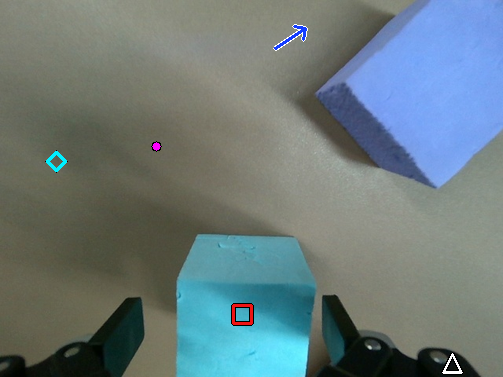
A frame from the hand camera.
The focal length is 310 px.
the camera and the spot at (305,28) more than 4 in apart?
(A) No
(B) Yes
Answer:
(B) Yes
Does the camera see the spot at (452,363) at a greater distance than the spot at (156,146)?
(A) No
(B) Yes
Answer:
(A) No
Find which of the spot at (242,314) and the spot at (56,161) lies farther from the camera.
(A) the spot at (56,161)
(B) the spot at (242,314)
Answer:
(A) the spot at (56,161)
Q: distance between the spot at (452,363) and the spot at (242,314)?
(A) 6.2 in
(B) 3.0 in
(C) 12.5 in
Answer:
(B) 3.0 in
